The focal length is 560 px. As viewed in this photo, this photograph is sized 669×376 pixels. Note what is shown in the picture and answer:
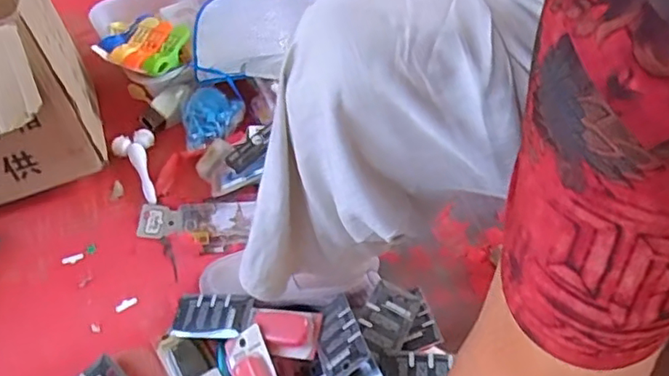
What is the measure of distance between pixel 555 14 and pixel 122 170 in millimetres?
800

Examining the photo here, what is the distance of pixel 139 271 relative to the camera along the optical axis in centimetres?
78.0

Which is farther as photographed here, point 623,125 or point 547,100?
point 547,100

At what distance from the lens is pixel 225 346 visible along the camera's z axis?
666mm

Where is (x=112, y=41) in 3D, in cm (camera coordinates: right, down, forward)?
(-37.5, -24.7, 91.2)

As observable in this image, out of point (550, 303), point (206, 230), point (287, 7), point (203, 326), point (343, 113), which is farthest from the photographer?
point (287, 7)

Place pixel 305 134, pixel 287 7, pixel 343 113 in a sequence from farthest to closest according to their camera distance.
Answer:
pixel 287 7 > pixel 305 134 > pixel 343 113

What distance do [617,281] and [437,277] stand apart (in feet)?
1.85

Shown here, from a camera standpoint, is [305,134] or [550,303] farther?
[305,134]

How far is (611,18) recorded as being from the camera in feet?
0.52

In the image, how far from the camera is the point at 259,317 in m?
0.66

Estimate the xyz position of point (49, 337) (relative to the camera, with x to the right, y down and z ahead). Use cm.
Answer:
(-36.6, 19.2, 70.4)

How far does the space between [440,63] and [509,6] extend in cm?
6.7

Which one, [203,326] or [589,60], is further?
[203,326]

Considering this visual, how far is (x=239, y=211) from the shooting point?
2.642 ft

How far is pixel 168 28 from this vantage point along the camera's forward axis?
0.93m

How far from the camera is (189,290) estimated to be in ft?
2.48

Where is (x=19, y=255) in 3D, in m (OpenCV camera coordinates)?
(-0.457, 0.098, 0.787)

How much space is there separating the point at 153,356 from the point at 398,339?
0.31m

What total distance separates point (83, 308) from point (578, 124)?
2.341 feet

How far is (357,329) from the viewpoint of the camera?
0.63 metres

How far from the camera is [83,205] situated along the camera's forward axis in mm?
840

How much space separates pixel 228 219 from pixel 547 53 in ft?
2.16
